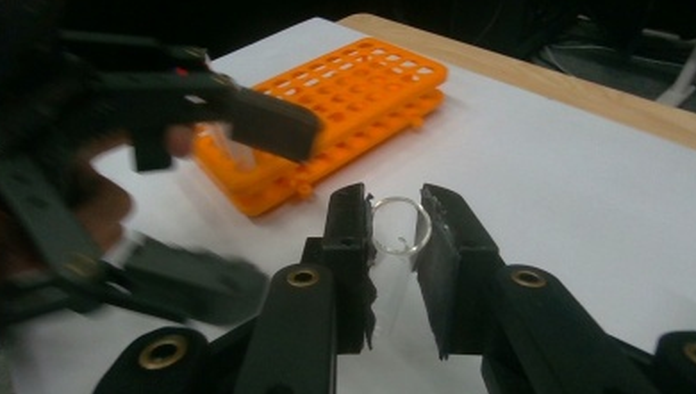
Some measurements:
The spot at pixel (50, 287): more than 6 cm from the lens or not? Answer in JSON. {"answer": true}
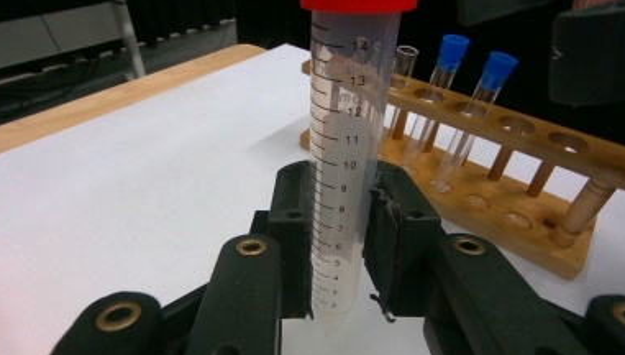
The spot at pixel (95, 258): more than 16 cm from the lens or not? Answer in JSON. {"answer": true}
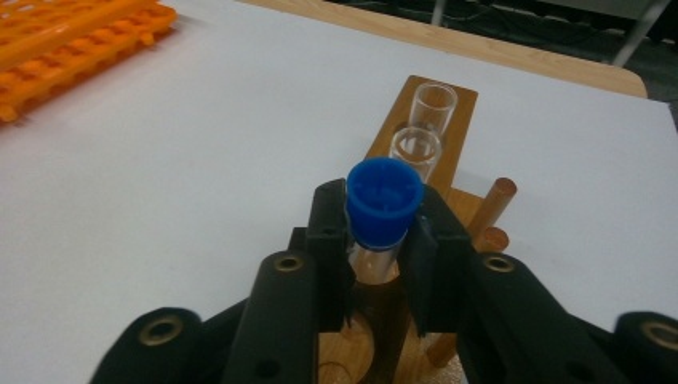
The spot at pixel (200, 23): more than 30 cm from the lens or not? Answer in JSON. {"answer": true}
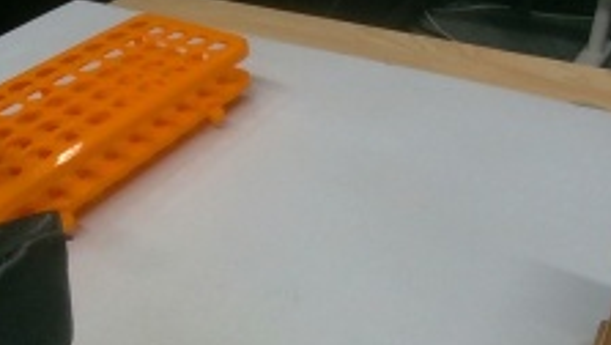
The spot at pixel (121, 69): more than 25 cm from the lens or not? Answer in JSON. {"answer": true}
